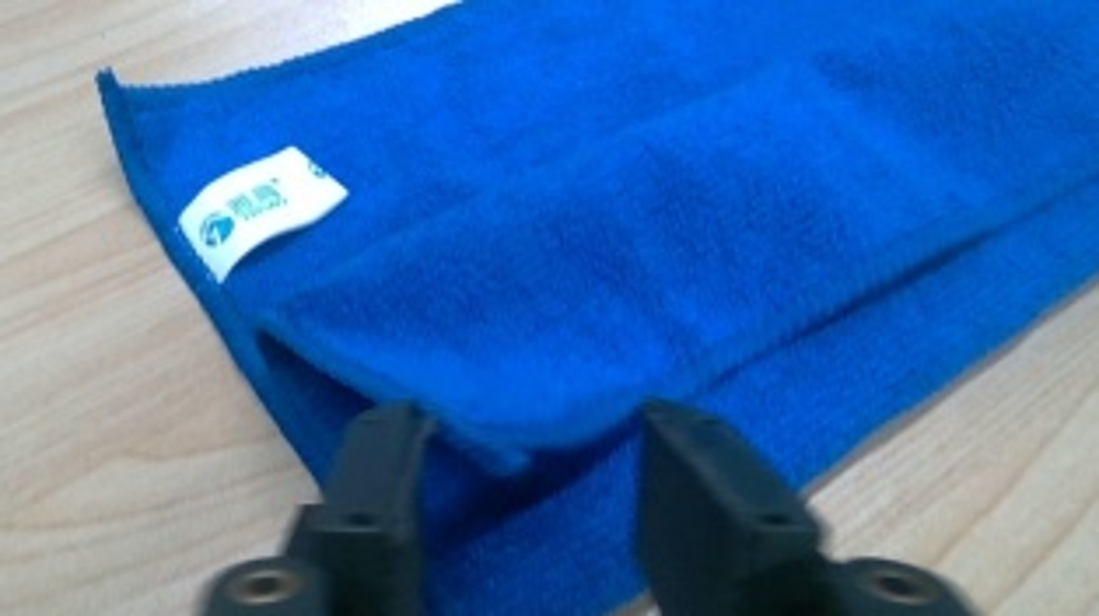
How far into the scene is the small white tag, counting from the camera? 16.7 cm
What's the biggest dimension of the small white tag? 3.3 cm
